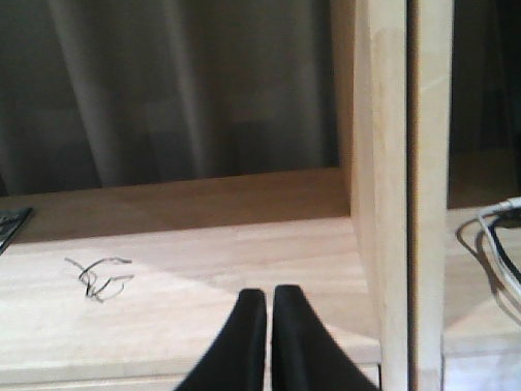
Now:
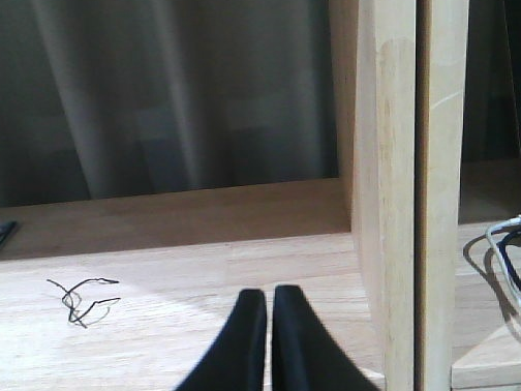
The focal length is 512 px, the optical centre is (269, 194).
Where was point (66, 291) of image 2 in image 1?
[83, 269]
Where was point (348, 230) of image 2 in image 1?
[348, 214]
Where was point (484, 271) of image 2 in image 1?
[475, 251]
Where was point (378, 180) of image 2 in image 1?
[373, 158]
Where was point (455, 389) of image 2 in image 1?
[446, 357]
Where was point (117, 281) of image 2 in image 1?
[130, 261]
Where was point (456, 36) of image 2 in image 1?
[442, 26]
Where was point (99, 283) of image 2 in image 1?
[114, 263]
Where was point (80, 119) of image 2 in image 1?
[91, 111]
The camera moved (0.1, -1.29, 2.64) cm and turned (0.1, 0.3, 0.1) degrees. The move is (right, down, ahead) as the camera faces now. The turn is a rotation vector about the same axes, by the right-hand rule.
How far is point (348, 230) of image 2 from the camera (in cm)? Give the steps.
Same point in image 1: (348, 214)
Lens distortion: small
Corrected for the turn = (348, 214) rotated by (-0.1, -0.3, -0.1) degrees = (345, 215)
Parallax in y = 215 - 230 = -15 px
Pixels from centre = 215 - 194 = 21 px
Depth = (focal length * move down - pixels from centre * move ahead) / parallax = (512 * (-1.29) - 21 * 2.64) / (-15) = (-660.48 - 55.44) / (-15) = -715.92 / (-15) = 47.7 cm
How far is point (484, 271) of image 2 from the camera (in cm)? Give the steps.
Same point in image 1: (475, 251)
Lens distortion: small
Corrected for the turn = (475, 251) rotated by (-0.1, -0.3, -0.1) degrees = (472, 251)
Parallax in y = 251 - 271 = -20 px
Pixels from centre = 251 - 194 = 57 px
Depth = (focal length * move down - pixels from centre * move ahead) / parallax = (512 * (-1.29) - 57 * 2.64) / (-20) = (-660.48 - 150.48) / (-20) = -810.96 / (-20) = 40.5 cm
